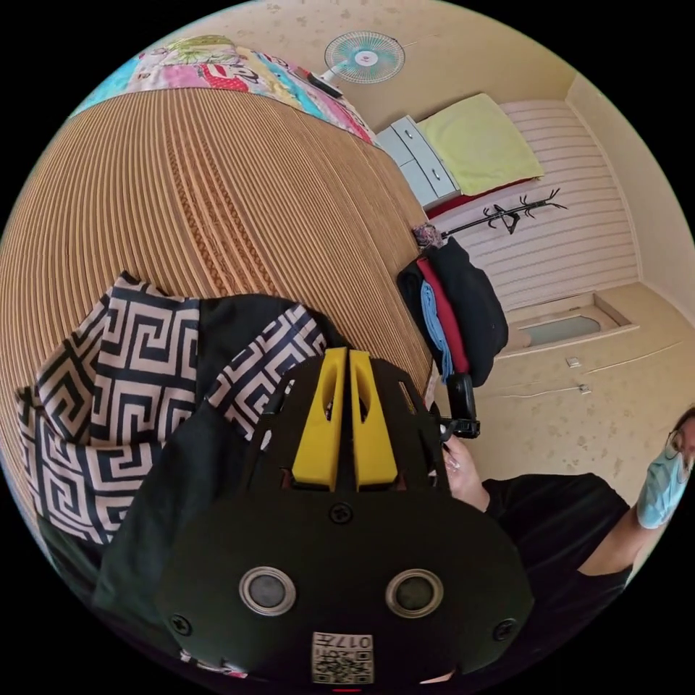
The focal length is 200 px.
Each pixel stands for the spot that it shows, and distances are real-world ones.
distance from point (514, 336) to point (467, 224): 131.5 cm
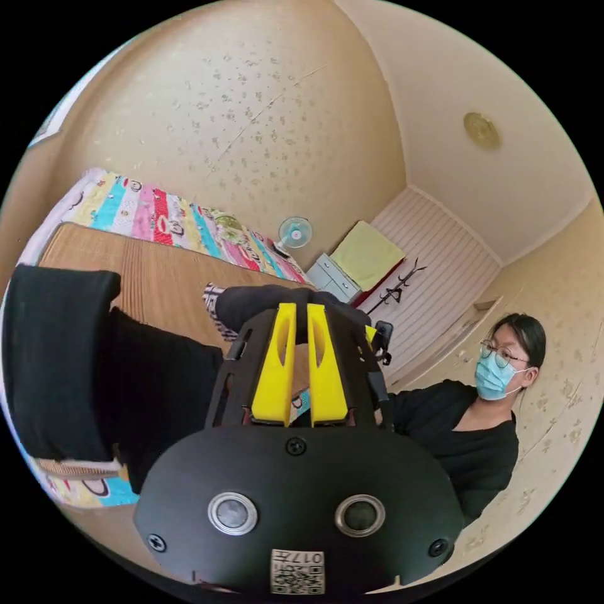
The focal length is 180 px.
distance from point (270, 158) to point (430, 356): 356.7 cm
